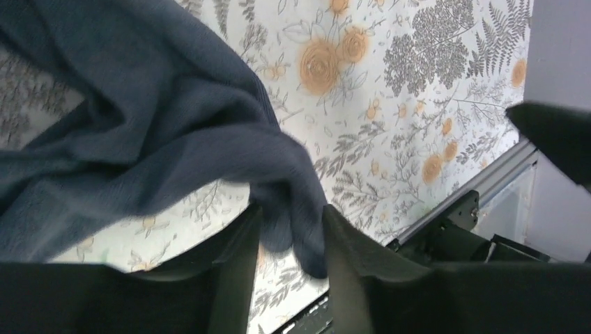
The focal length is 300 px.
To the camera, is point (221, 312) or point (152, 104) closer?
point (221, 312)

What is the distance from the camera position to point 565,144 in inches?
5.41

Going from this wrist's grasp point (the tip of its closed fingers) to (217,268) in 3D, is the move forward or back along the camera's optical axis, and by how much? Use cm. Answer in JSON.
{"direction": "back", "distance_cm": 7.8}

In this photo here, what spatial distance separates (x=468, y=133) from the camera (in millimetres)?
424

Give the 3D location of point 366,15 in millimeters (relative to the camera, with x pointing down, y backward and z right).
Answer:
(-138, -266, 62)

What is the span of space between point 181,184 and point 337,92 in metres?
0.170

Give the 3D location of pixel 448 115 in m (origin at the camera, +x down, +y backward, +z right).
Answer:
(-0.069, -0.383, 0.195)

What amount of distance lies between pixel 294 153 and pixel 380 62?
0.557 feet

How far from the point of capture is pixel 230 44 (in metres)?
0.209

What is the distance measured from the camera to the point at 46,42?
150mm

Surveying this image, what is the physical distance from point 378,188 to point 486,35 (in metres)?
0.248

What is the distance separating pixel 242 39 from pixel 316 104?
0.273ft

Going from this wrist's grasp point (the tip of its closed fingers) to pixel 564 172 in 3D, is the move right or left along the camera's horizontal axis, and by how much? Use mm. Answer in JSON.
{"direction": "right", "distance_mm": 136}

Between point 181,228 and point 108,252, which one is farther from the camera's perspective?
point 181,228

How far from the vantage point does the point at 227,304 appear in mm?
76

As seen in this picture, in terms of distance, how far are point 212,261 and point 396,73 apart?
0.291 meters

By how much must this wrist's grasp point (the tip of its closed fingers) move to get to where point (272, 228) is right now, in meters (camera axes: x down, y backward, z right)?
(0.015, -0.026, -0.012)

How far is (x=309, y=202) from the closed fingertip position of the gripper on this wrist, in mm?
23

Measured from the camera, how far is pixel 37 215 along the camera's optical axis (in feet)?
0.505

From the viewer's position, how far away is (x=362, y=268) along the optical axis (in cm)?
7.1

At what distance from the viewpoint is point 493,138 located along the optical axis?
0.470m

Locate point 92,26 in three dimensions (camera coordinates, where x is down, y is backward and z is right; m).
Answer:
(-0.075, -0.154, -0.106)

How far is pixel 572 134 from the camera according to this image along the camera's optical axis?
0.433 ft

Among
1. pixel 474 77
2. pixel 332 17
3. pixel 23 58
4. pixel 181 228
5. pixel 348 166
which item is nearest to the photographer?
pixel 23 58

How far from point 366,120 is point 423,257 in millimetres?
228

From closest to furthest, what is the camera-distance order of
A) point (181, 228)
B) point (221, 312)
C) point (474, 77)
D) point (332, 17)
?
1. point (221, 312)
2. point (181, 228)
3. point (332, 17)
4. point (474, 77)

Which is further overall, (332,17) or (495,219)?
(495,219)
